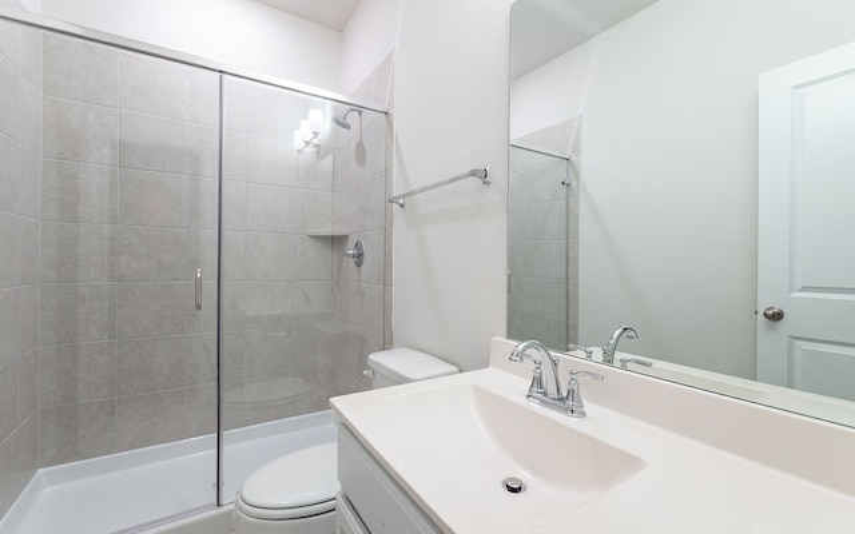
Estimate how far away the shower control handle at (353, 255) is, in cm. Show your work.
Edges: (346, 249), (362, 266)
Actual size ≈ 12.4 cm
Size in pixels = sqrt((362 - 346)^2 + (266 - 249)^2) = 23 px
Focal length ≈ 360 px
Distance from the camera = focal length * actual size / size in pixels = 360 * 12.4 / 23 = 194.1 cm
